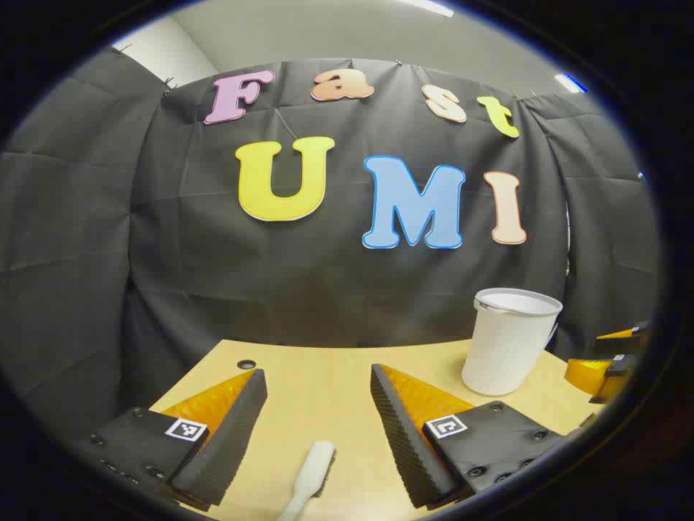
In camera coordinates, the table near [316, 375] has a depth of 53.6 cm.
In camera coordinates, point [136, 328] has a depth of 62.5 cm.
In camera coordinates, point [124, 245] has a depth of 61.9 cm.
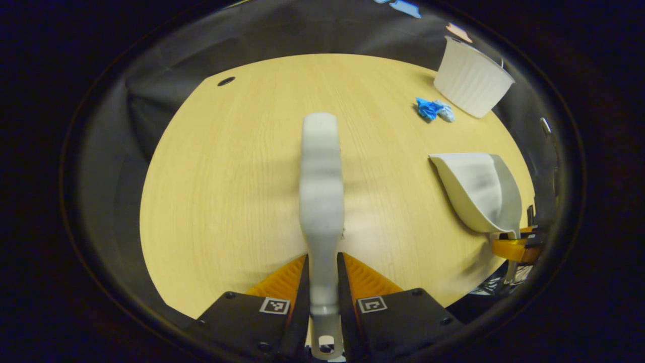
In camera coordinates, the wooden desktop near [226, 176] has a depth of 18.1 cm.
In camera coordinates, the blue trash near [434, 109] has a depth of 22.1 cm.
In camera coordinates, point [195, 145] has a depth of 20.7 cm.
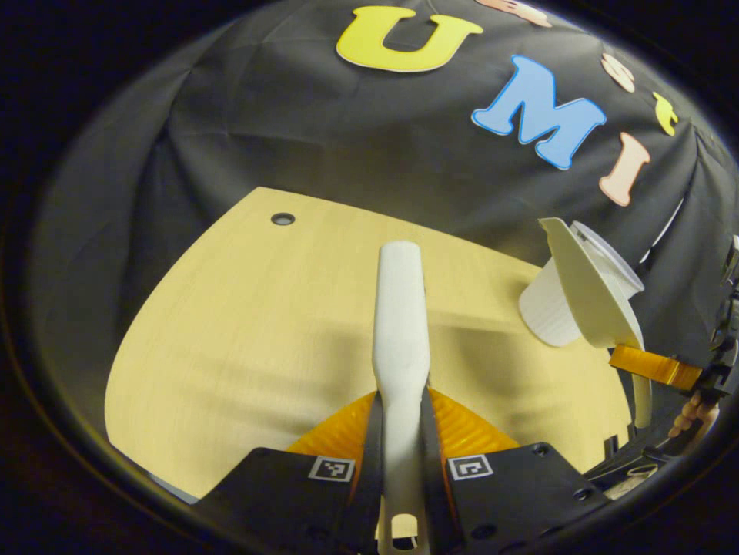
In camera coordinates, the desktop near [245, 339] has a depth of 30.7 cm.
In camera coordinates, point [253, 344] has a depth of 30.4 cm.
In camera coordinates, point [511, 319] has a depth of 46.9 cm.
